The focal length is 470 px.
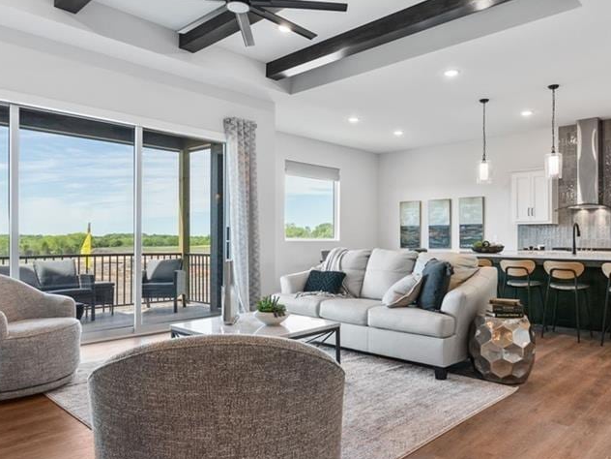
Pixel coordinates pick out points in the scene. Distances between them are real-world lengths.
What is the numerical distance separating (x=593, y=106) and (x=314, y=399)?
21.2 feet

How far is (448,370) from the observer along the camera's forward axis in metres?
3.68

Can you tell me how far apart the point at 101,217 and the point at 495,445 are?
4.32 metres

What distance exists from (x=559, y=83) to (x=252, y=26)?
3460 mm

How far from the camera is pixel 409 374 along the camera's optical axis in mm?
3665

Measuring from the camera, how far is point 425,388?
330cm

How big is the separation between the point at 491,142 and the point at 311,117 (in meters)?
3.33

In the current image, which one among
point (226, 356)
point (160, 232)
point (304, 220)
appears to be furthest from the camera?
point (304, 220)

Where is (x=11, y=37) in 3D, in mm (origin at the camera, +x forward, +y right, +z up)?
(4350, -2544, 1667)

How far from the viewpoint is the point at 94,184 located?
5.07 metres

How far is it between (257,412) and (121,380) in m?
0.35

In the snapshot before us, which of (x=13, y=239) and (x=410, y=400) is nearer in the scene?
(x=410, y=400)

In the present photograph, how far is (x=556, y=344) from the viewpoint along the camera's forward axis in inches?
180

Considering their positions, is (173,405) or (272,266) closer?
(173,405)

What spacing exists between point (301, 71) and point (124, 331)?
11.4 ft

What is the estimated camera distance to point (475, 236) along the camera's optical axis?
8.17 meters

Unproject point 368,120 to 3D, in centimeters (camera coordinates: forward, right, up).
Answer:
(703, 98, 163)

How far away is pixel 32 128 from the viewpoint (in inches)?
183

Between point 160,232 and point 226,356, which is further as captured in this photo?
point 160,232

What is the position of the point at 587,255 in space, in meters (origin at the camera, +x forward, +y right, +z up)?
(4.98, 3.16, -0.29)

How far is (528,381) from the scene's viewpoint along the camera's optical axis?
3427 mm

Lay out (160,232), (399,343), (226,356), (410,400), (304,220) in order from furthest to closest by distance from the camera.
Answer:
(304,220) > (160,232) > (399,343) > (410,400) > (226,356)

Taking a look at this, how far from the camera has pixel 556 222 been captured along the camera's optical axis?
23.3 ft
